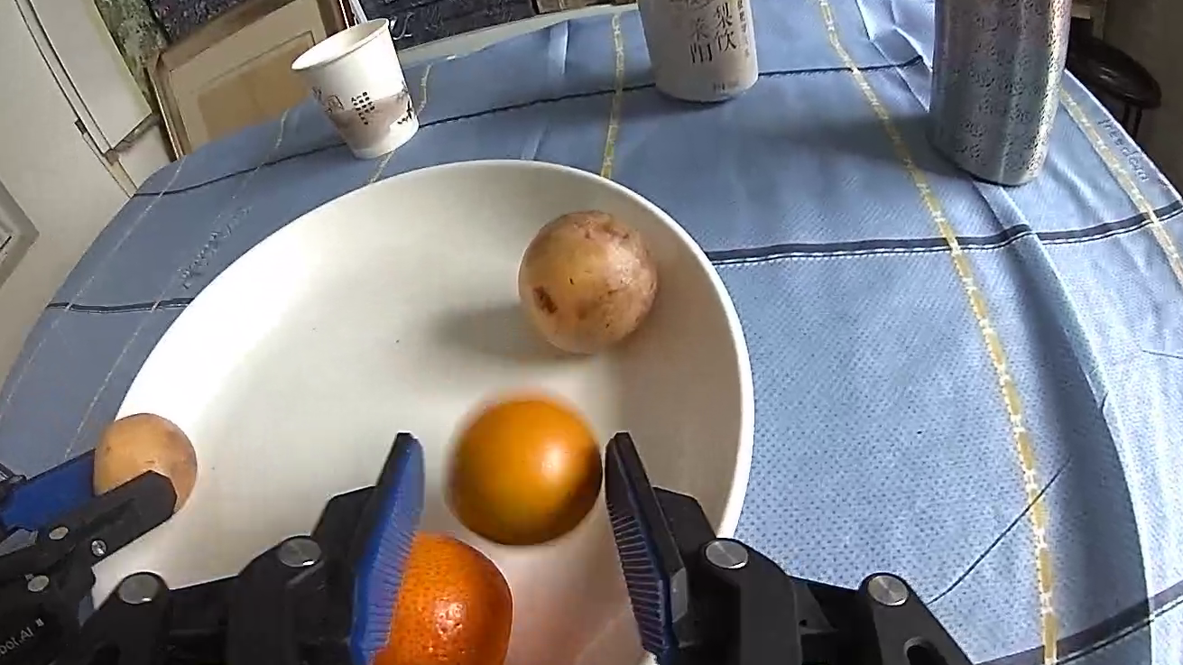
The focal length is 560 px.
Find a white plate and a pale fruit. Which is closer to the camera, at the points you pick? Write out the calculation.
White plate: at (296, 316), depth ≈ 25.3 cm
Pale fruit: at (587, 279), depth ≈ 16.4 cm
Comparison: 16.4 < 25.3
Answer: pale fruit
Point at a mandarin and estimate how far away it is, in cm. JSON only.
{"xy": [441, 627], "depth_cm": 10.1}
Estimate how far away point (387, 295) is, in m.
0.247
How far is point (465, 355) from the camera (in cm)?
21.0
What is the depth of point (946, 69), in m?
0.186
